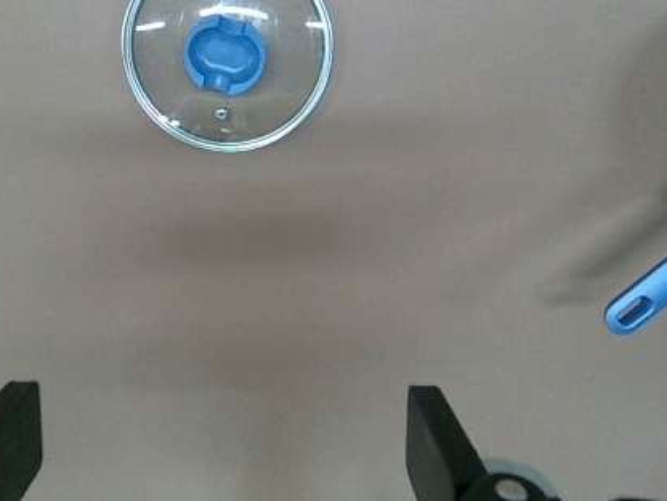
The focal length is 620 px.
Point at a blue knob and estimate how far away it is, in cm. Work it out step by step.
Position in the image: (223, 48)
Edges: (184, 45), (263, 65)
Size in the image = sqrt((263 - 184)^2 + (65 - 45)^2) = 81 px
Physical size ≈ 6.2 cm
Distance from the camera = focal length * physical size / size in the image = 620 * 6.2 / 81 = 47.5 cm
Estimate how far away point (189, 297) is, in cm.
56.8
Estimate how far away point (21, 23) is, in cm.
50.4
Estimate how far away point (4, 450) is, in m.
0.13
